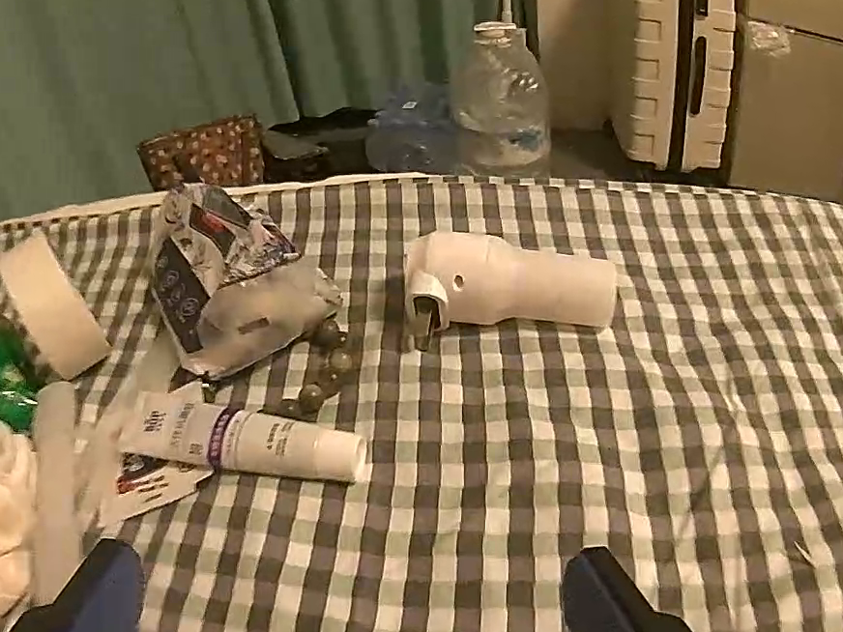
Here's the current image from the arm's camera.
From where the camera stands, is the small grey fridge located at [799, 145] or the small white tube located at [175, 428] closer?
A. the small grey fridge
B. the small white tube
B.
How far does the white suitcase located at [675, 10] lie from the point of view of this shot?
A. 1.036 metres
B. 0.527 metres
C. 0.268 metres
A.
Do you know how wide the small white tube located at [175, 428] is?
A. 0.026 metres
B. 0.057 metres
C. 0.038 metres
A.
